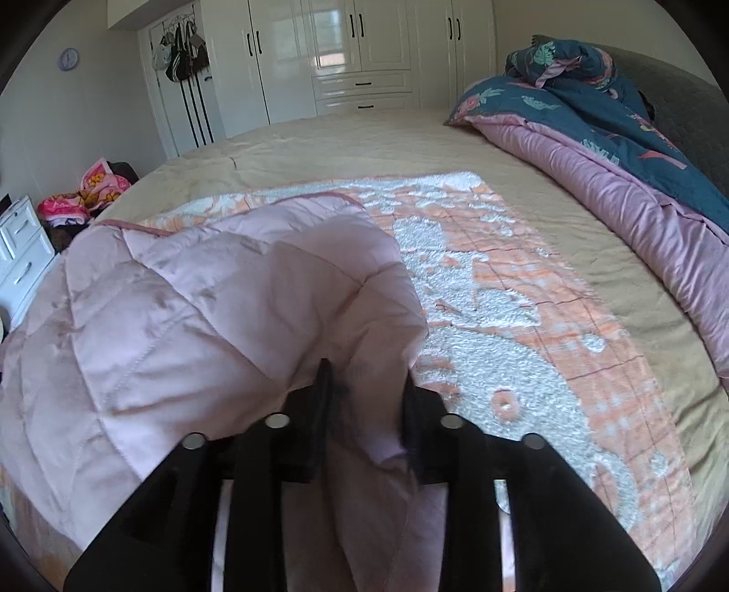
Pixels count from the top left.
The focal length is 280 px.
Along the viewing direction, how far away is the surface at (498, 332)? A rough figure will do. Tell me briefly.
Looks like 20cm.
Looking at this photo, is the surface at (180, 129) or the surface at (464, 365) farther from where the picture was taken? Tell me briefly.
The surface at (180, 129), I'd say.
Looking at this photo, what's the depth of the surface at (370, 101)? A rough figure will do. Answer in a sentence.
The surface at (370, 101) sits about 185cm away.
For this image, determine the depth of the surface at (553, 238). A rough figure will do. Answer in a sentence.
That's 30cm.
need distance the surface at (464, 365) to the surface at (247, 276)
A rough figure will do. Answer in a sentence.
That's roughly 15cm.
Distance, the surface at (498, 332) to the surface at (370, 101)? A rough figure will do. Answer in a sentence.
They're about 232cm apart.
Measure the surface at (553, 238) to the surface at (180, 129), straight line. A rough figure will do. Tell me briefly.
Straight line: 337cm.
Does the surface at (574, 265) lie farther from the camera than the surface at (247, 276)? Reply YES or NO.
YES.
